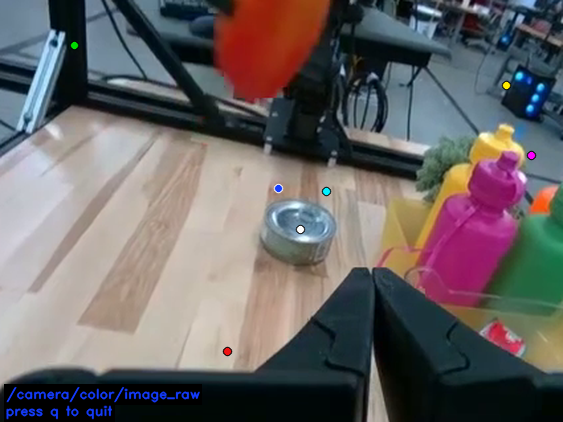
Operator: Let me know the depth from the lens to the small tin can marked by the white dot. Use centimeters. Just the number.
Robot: 49.0
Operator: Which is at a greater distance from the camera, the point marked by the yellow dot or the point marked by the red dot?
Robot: point marked by the yellow dot
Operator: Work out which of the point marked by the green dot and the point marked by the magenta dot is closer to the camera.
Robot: point marked by the green dot
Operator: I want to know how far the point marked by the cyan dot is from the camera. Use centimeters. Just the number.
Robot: 64.2
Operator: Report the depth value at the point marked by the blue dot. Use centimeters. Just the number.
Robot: 61.9
